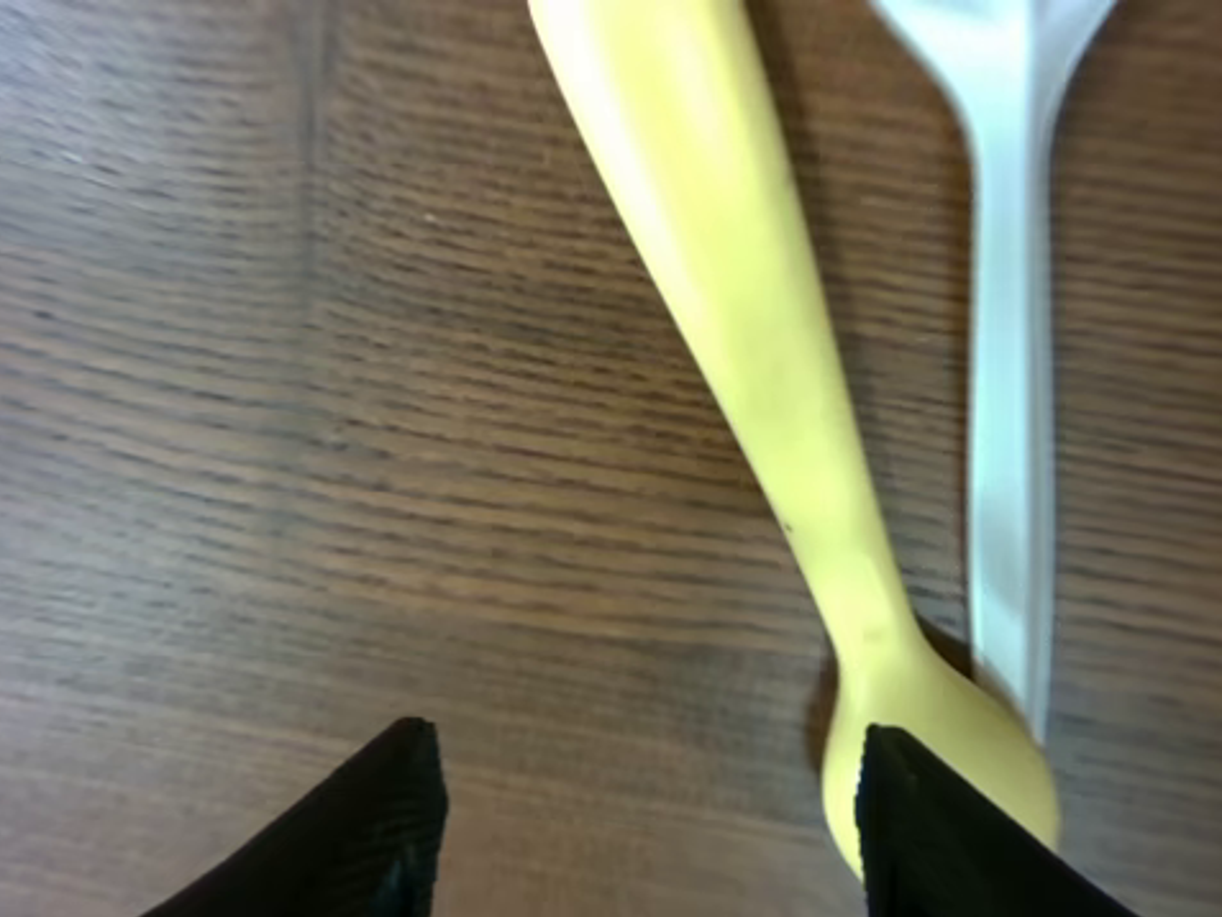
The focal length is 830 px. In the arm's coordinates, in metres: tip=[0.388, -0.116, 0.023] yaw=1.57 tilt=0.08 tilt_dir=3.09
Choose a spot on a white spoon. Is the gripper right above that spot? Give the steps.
White spoon: at (1000, 47)
Where the gripper would land: (647, 619)
Error right in the picture ≈ 0.040 m
Error up in the picture ≈ 0.078 m
Picture right, in the arm's axes = (cos(yaw), sin(yaw)) = (cos(1.57), sin(1.57)) = (0.001, 1.000)
Picture up, in the arm's axes = (-sin(yaw), cos(yaw)) = (-1.000, 0.001)
Move = error right × picture right + error up × picture up = 0.040 × (0.001, 1.000) + 0.078 × (-1.000, 0.001) = (-0.078, 0.040) m
Target = tip + move = (0.388, -0.116) + (-0.078, 0.040) = (0.310, -0.076) m
Distance to move = √((-0.078)² + 0.040²) = 0.088 m
Lined up (within 0.02 m)? 0.088 ≥ 0.02, so no
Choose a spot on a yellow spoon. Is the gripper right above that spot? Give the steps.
Yellow spoon: at (651, 60)
Where the gripper would land: (647, 619)
Error right in the picture ≈ 0.001 m
Error up in the picture ≈ 0.076 m
Picture right, in the arm's axes = (cos(yaw), sin(yaw)) = (cos(1.57), sin(1.57)) = (0.001, 1.000)
Picture up, in the arm's axes = (-sin(yaw), cos(yaw)) = (-1.000, 0.001)
Move = error right × picture right + error up × picture up = 0.001 × (0.001, 1.000) + 0.076 × (-1.000, 0.001) = (-0.076, 0.001) m
Target = tip + move = (0.388, -0.116) + (-0.076, 0.001) = (0.312, -0.115) m
Distance to move = √((-0.076)² + 0.001²) = 0.076 m
Lined up (within 0.02 m)? 0.076 ≥ 0.02, so no
